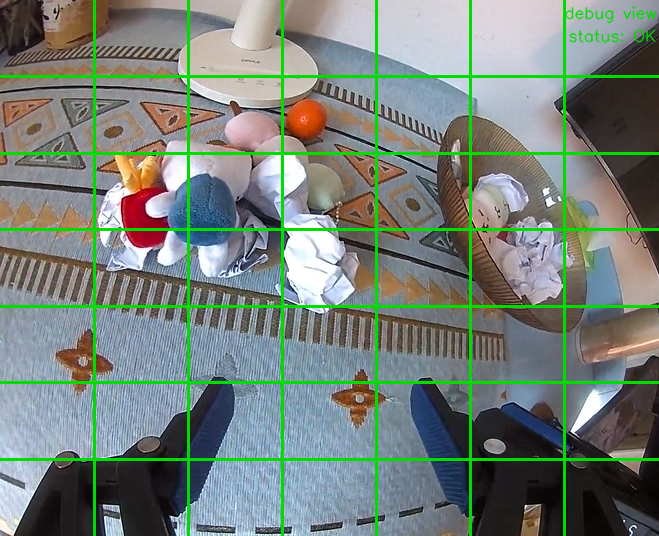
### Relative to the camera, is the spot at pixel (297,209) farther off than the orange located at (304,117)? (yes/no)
No.

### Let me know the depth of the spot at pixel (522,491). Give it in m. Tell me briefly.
0.050 meters, roughly.

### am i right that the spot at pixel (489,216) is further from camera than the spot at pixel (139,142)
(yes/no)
Yes.

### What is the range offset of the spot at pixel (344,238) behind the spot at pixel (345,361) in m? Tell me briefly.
Approximately 0.039 meters.

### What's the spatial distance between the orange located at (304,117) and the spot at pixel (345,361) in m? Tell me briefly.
Roughly 0.212 meters in a straight line.

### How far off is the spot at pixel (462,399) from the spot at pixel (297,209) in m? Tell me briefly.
Just about 0.225 meters.

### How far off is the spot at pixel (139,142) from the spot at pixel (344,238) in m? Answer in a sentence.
My estimate is 0.201 meters.

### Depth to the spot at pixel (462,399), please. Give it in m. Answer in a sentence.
The spot at pixel (462,399) sits about 0.259 meters away.

